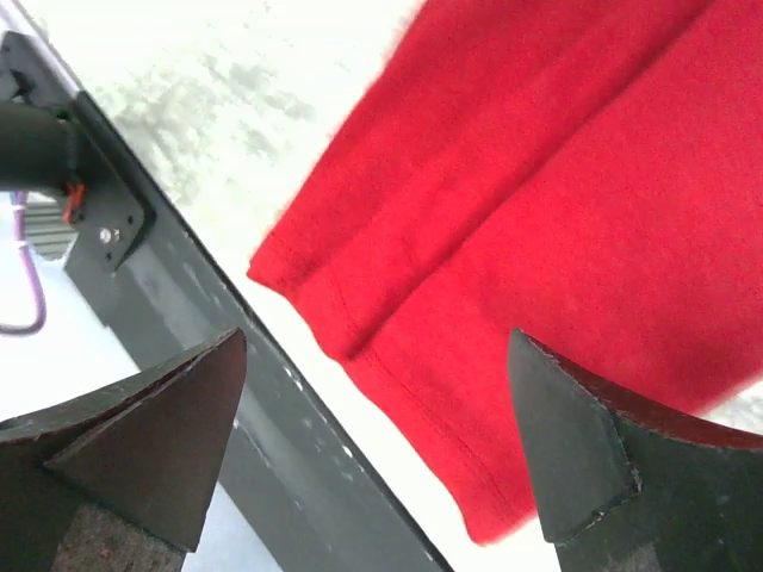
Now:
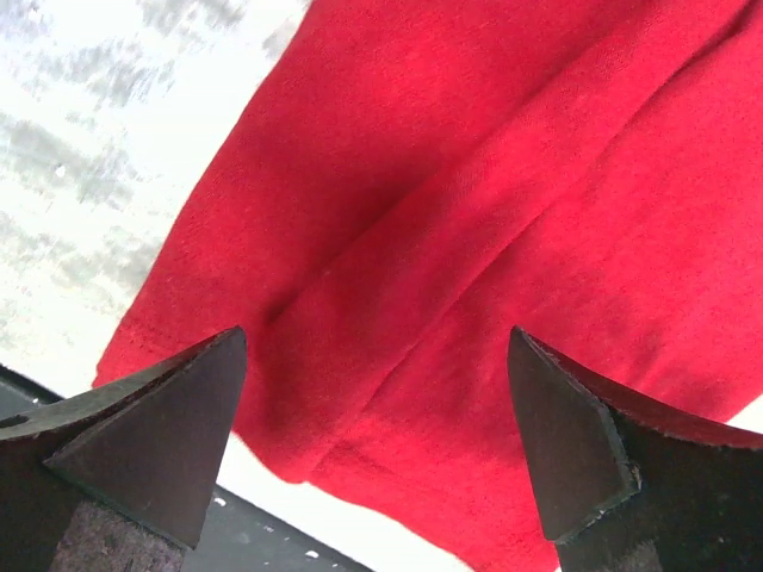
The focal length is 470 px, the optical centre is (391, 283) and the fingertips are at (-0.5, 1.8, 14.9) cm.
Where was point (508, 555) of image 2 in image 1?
[486, 496]
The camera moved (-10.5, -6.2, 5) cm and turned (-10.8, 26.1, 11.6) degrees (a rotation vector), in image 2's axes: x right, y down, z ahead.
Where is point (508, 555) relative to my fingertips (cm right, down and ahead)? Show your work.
In image 1: (486, 496)
Lens distortion: small
With the camera's turn undone = (486, 496) rotated by (10.8, -26.1, -11.6) degrees = (300, 395)
Shift in x = 300 - 508 = -208 px
Pixels from centre = 300 - 391 = -91 px
Depth = (focal length * move right - pixels from centre * move ahead) / shift = (470 * (-10.5) - (-91) * 5) / (-208) = (-4935 - (-455)) / (-208) = -4480 / (-208) = 21.5 cm
Right of the camera ~ 5.4 cm
Down from the camera ~ 12.6 cm
From the fingertips = (right, down, depth) - fingertips = (5.4, 12.6, 21.5) - (-0.5, 1.8, 14.9) = (5.9, 10.8, 6.6) cm
Between the fingers? no
